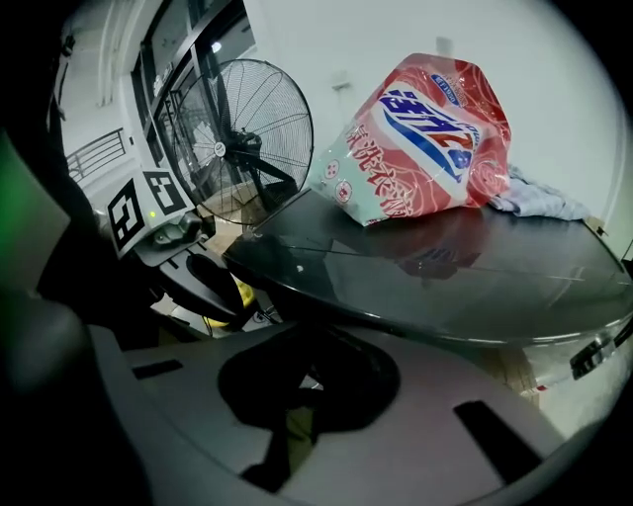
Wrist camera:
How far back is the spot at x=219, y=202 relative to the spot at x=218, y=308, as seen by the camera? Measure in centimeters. 82.6 centimeters, approximately.
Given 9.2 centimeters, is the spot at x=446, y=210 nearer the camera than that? No.
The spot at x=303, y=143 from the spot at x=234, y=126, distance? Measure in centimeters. Roughly 33.2 centimeters in a straight line.
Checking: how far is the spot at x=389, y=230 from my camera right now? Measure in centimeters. Close to 13.8 centimeters.
